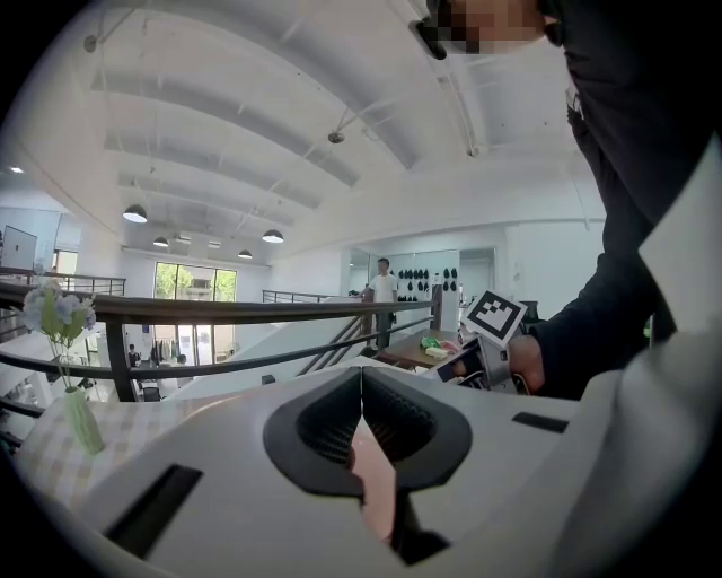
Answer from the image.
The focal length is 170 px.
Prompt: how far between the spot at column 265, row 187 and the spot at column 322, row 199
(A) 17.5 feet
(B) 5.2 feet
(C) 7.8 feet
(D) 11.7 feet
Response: B

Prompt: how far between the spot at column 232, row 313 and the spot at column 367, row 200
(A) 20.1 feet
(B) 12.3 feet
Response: B

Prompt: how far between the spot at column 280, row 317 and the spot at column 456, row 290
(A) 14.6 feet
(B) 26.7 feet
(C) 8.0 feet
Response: A

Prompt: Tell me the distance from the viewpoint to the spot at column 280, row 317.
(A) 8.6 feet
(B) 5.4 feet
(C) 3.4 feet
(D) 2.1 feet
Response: D

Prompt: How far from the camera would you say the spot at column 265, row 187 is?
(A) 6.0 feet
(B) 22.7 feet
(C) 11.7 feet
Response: C

